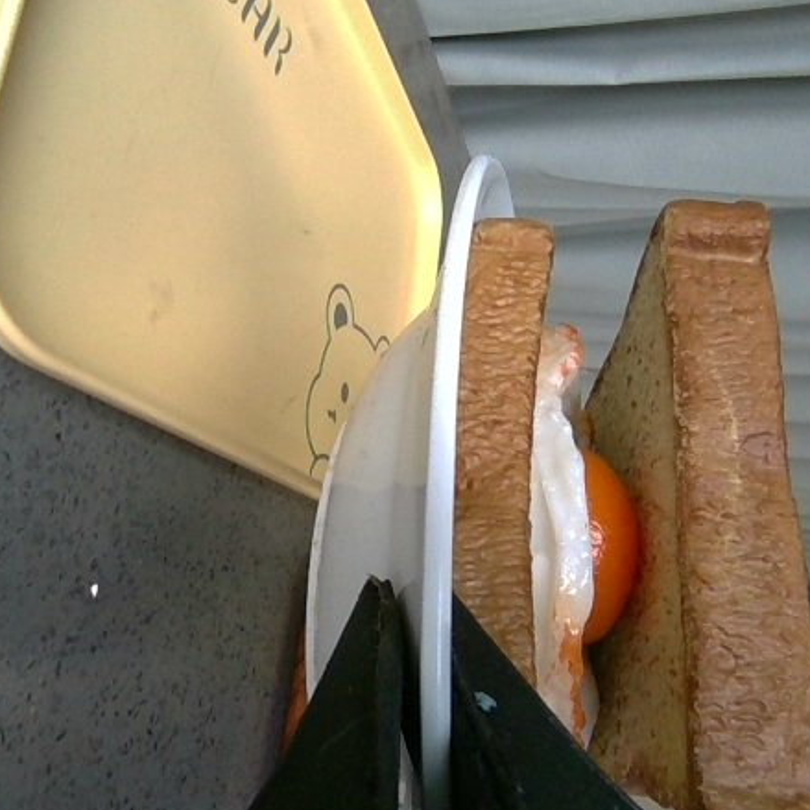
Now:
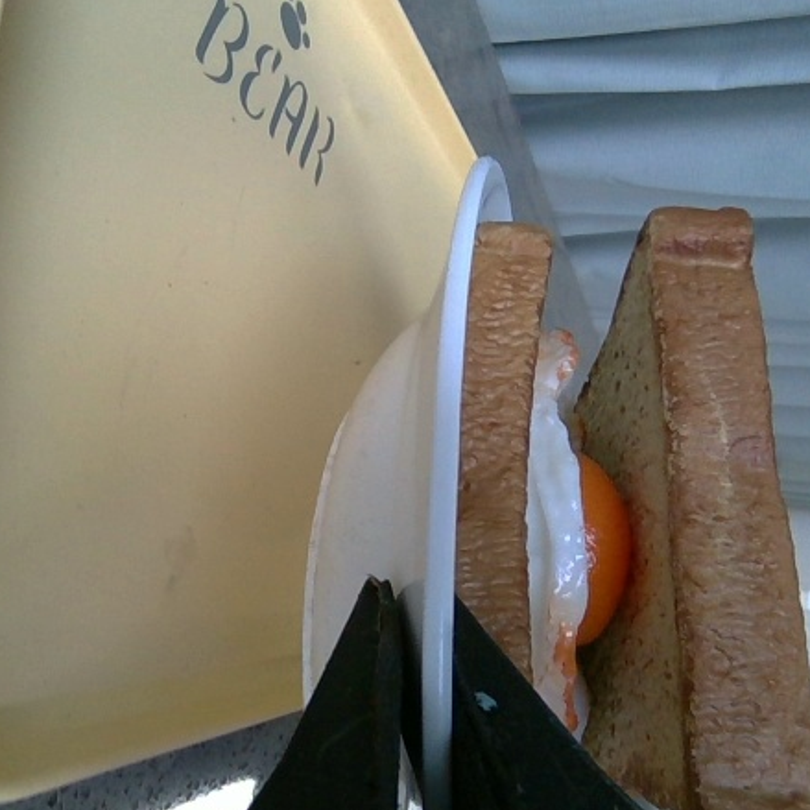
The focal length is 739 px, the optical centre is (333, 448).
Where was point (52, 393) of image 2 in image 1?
[74, 121]
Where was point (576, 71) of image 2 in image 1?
[501, 65]
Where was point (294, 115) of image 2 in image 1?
[261, 13]
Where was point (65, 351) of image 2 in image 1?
[85, 97]
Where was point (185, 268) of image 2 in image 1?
[173, 84]
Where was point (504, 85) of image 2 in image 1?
[441, 76]
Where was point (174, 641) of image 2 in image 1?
[150, 357]
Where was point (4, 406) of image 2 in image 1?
[42, 110]
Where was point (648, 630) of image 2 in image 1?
moved
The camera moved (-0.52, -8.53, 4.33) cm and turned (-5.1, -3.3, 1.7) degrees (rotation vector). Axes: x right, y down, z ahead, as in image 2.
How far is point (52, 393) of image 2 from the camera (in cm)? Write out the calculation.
Same point in image 1: (74, 121)
Lens distortion: small
With the camera's turn undone = (74, 121) rotated by (5.1, 3.3, -1.7) degrees = (100, 54)
Disparity in y = 54 - 393 = -339 px
Pixels from centre = 54 - 448 = -394 px
Depth = (focal length * move down - pixels from centre * move ahead) / disparity = (739 * (-8.53) - (-394) * 4.33) / (-339) = (-6303.67 - (-1706.02)) / (-339) = -4597.65 / (-339) = 13.6 cm
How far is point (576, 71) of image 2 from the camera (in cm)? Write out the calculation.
Same point in image 1: (501, 65)
Lens distortion: small
With the camera's turn undone = (501, 65) rotated by (5.1, 3.3, -1.7) degrees = (543, -35)
Disparity in y = -35 - 71 = -106 px
Pixels from centre = -35 - 448 = -483 px
Depth = (focal length * move down - pixels from centre * move ahead) / disparity = (739 * (-8.53) - (-483) * 4.33) / (-106) = (-6303.67 - (-2091.39)) / (-106) = -4212.28 / (-106) = 39.7 cm
